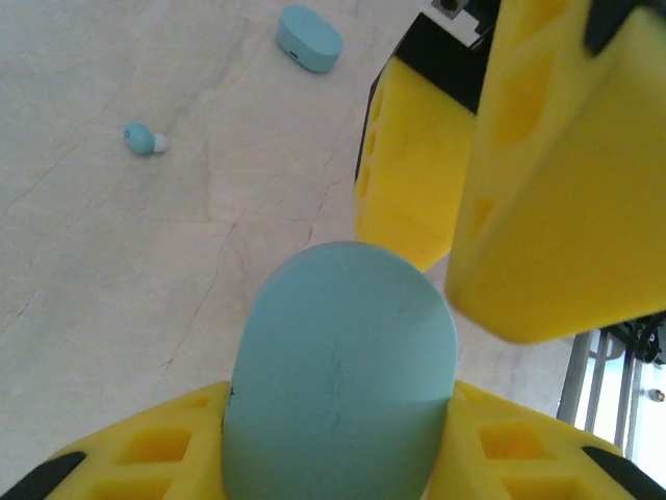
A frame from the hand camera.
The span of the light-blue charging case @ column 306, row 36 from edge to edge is 5.6 centimeters.
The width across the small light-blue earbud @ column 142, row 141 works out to 1.7 centimeters.
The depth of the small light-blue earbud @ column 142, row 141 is 26.2 centimeters.
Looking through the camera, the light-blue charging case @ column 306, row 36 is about 33.9 centimeters away.
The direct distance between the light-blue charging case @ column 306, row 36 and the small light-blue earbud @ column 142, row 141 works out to 16.7 centimeters.
